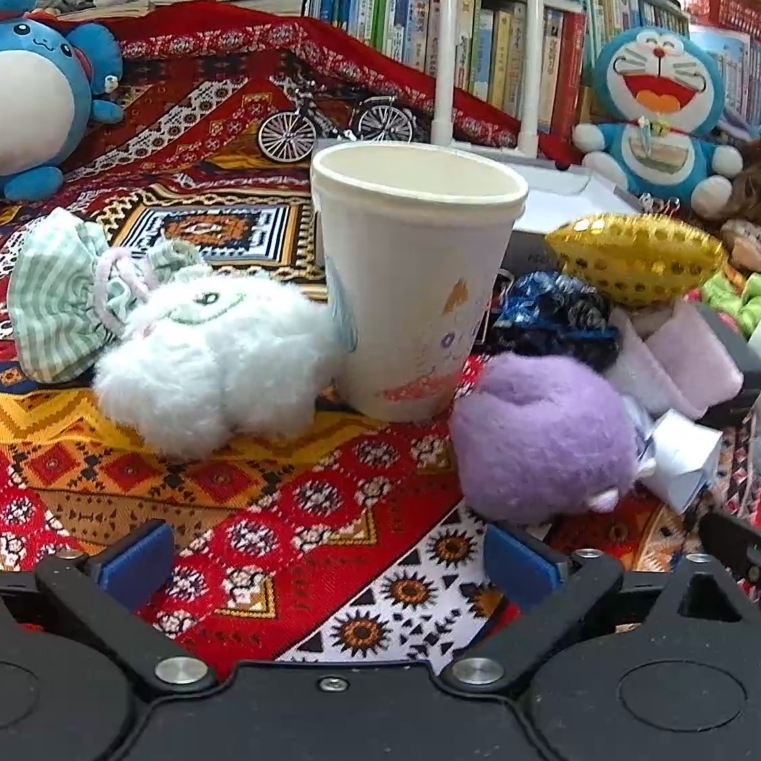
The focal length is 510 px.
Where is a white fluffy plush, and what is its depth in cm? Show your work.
Pixel: (217, 358)
Opposite edges: (96, 392), (335, 333)
Apparent size = √((335 - 96)² + (392 - 333)²) = 246 px
True size ≈ 9.1 cm
Distance from the camera = focal length × true size / apparent size = 510 × 9.1 / 246 = 18.9 cm
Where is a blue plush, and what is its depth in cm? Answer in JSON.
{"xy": [25, 84], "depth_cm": 33.3}
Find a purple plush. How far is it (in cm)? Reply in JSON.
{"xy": [544, 437], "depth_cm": 15.6}
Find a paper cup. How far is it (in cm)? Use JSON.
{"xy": [416, 221], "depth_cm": 14.0}
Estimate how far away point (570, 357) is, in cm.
20.6
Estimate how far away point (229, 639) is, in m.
0.131
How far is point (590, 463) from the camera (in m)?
0.151
